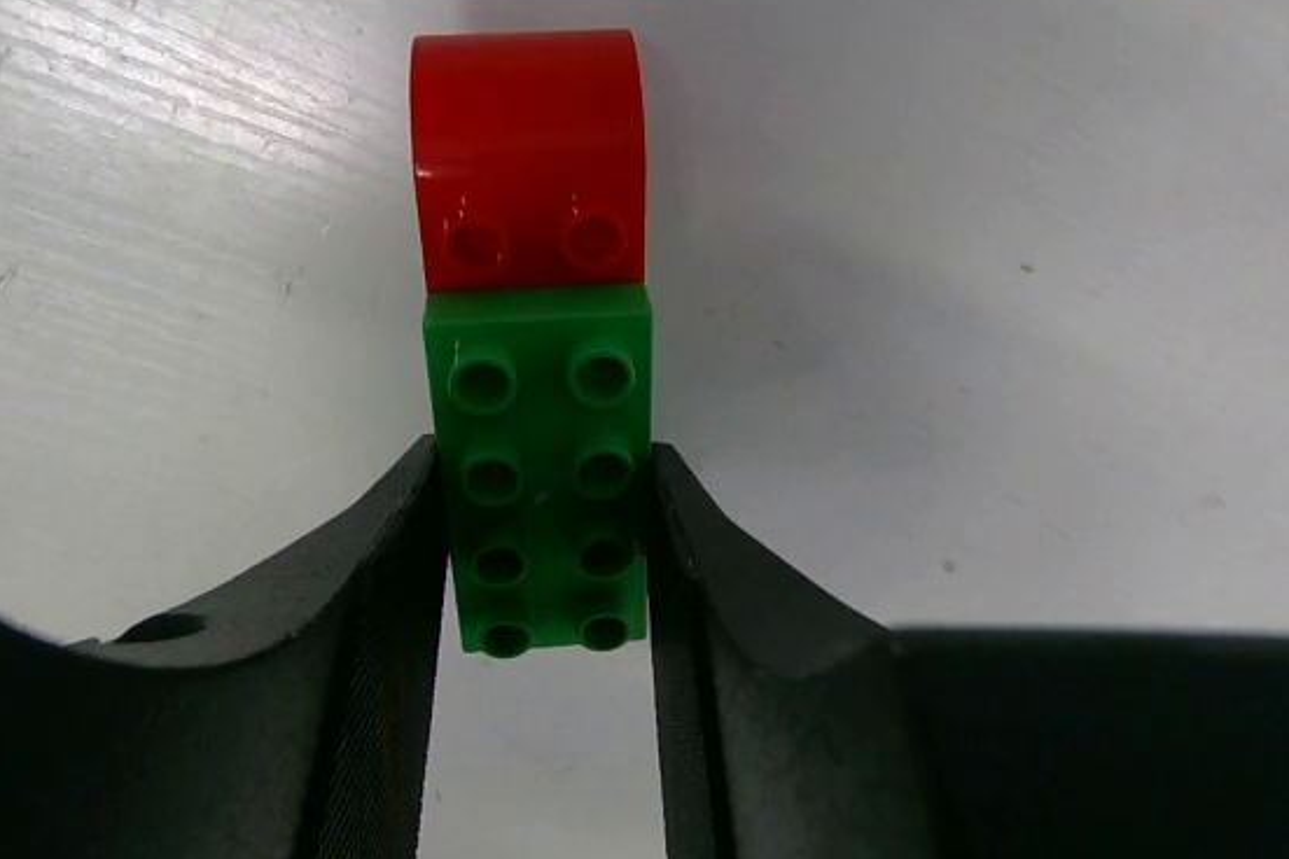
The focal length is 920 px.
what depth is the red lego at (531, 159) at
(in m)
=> 0.119 meters
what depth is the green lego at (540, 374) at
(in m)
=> 0.126 meters
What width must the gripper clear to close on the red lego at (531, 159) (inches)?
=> 1.2 inches
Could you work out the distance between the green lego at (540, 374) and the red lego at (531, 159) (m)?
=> 0.029 meters
